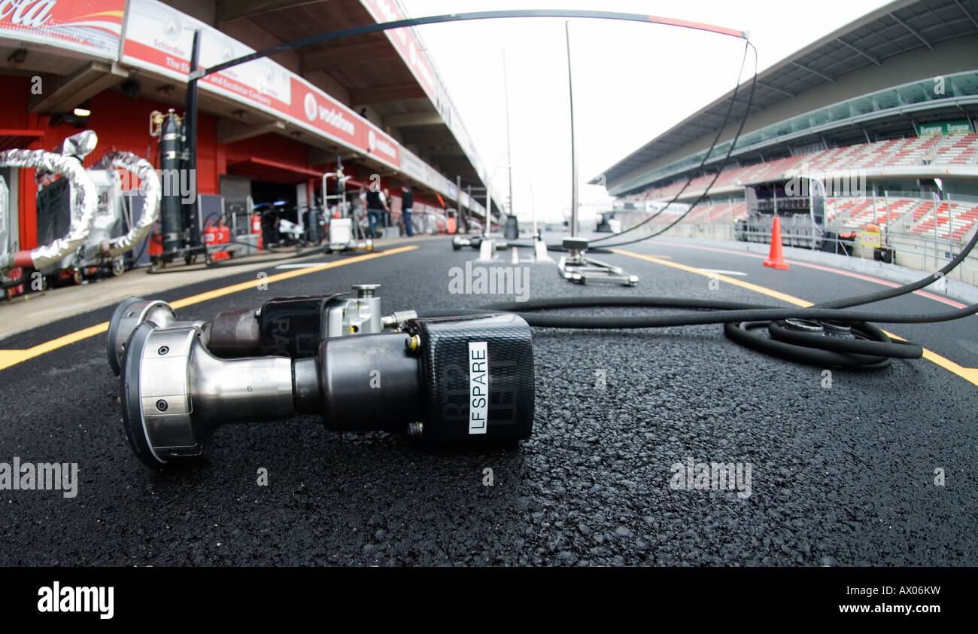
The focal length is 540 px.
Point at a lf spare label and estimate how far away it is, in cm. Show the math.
Pixel: (478, 386)
Endpoints: (478, 342), (478, 432)
Apparent span = 432 - 342 = 90 px
True span ≈ 10.3 cm
Distance from the camera = focal length * true span / apparent span = 540 * 10.3 / 90 = 61.8 cm
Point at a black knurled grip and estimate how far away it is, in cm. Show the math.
Pixel: (460, 374)
Endpoints: (468, 316), (483, 442)
Apparent span = sqrt((483 - 468)^2 + (442 - 316)^2) = 127 px
True span ≈ 14.6 cm
Distance from the camera = focal length * true span / apparent span = 540 * 14.6 / 127 = 62.1 cm
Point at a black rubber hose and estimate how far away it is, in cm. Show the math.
Pixel: (804, 350)
Endpoints: (724, 333), (915, 358)
Apparent span = sqrt((915 - 724)^2 + (358 - 333)^2) = 193 px
True span ≈ 35.6 cm
Distance from the camera = focal length * true span / apparent span = 540 * 35.6 / 193 = 99.6 cm
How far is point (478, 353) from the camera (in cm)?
61.8
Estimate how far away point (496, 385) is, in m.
0.628
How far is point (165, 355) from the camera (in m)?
0.572
